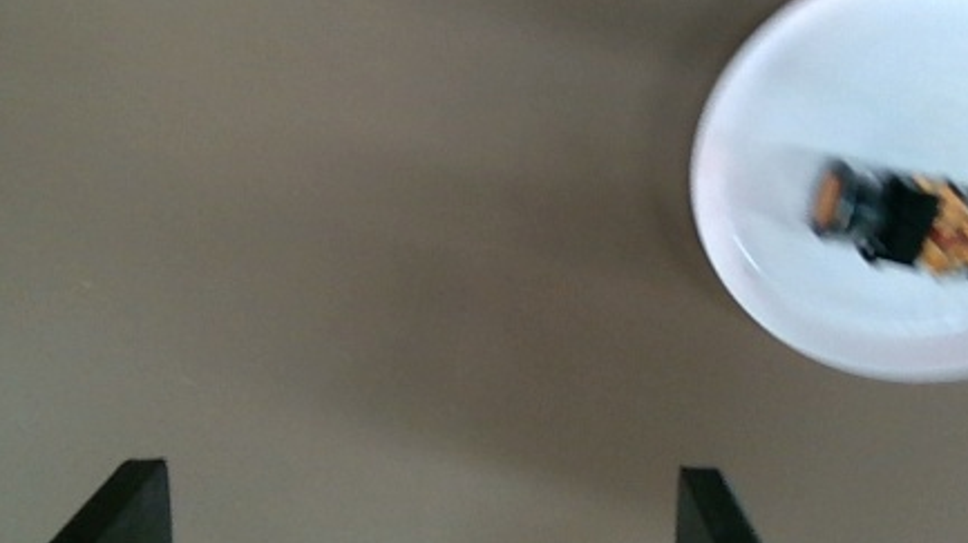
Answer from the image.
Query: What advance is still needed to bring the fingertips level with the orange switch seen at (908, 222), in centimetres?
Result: About 18.6 centimetres.
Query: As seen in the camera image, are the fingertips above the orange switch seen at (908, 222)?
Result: No.
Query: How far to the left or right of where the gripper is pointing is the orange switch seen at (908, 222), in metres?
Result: Around 0.182 metres to the right.
